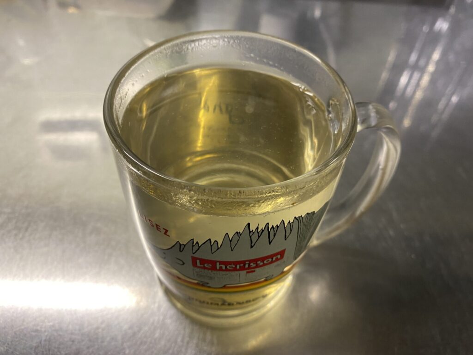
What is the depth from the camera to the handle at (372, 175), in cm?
14.8
